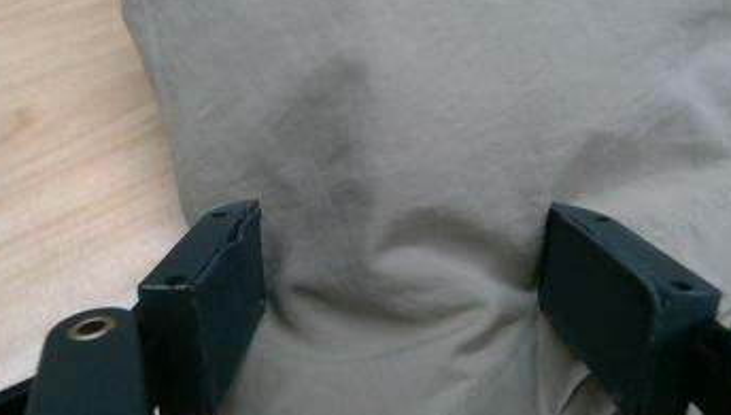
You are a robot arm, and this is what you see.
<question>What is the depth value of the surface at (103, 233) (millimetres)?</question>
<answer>approx. 114 millimetres</answer>
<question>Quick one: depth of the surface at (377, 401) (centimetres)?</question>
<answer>approx. 8.2 centimetres</answer>
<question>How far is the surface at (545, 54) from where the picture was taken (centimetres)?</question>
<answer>approx. 10.5 centimetres</answer>
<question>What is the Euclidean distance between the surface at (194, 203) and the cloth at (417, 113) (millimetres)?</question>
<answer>approx. 50 millimetres</answer>
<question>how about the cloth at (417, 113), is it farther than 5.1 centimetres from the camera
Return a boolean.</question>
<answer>true</answer>
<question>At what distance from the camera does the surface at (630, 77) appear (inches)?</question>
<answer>approx. 4.5 inches</answer>
